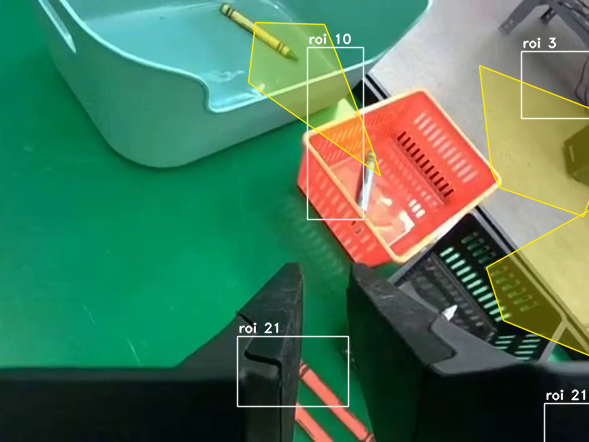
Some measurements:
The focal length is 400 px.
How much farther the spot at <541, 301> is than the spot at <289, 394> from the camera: 23.3 cm.
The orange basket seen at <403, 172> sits 38.1 cm from the camera.
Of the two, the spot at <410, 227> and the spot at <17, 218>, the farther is the spot at <410, 227>.
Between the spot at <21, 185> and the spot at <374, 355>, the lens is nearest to the spot at <374, 355>.
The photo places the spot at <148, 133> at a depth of 24.5 cm.
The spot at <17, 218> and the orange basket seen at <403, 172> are 31.0 cm apart.
